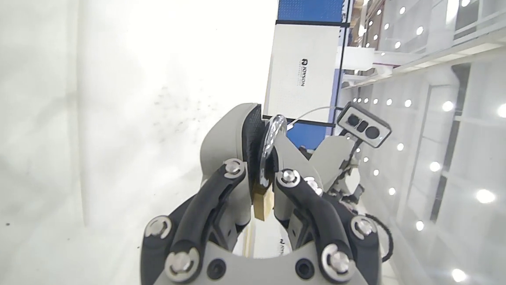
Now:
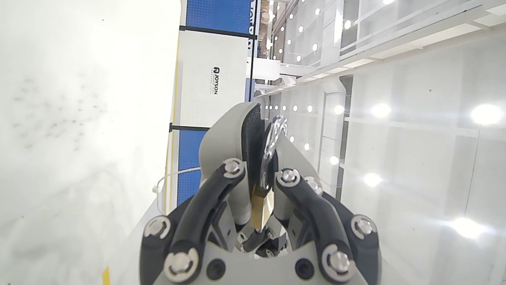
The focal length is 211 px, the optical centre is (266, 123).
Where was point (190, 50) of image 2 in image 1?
[280, 43]
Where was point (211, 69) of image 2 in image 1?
[299, 61]
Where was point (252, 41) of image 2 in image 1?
[344, 29]
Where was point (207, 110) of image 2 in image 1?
[294, 101]
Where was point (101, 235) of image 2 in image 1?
hidden
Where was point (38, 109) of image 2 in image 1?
[170, 110]
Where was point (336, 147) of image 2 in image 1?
[440, 151]
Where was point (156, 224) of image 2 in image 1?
on the gripper
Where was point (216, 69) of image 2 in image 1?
[304, 61]
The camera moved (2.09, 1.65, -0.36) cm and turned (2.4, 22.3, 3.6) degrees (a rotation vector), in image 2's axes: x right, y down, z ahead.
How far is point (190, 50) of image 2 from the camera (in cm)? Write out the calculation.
Same point in image 1: (280, 43)
Lens distortion: small
Corrected for the turn = (280, 43) rotated by (-2.4, -22.3, -3.6) degrees = (191, 51)
Shift in x = 191 - 190 = 1 px, too small to triangulate
Depth by eye: about 297.2 cm
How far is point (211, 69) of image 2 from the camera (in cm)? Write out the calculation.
Same point in image 1: (299, 61)
Lens distortion: small
Corrected for the turn = (299, 61) rotated by (-2.4, -22.3, -3.6) degrees = (212, 70)
Shift in x = 212 - 211 = 1 px, too small to triangulate
Depth by eye: about 303.8 cm
